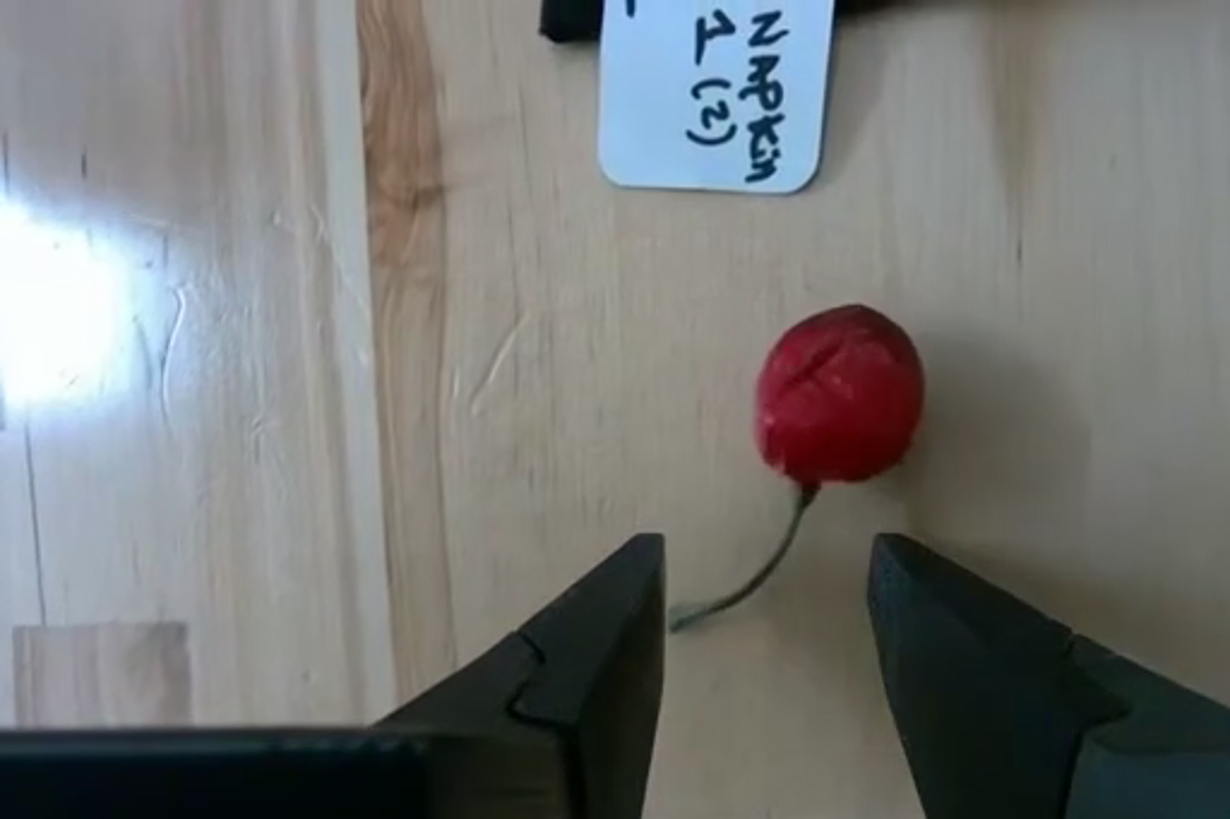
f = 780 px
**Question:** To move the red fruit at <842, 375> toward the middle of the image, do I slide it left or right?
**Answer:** Left

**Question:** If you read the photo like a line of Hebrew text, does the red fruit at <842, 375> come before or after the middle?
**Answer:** Before

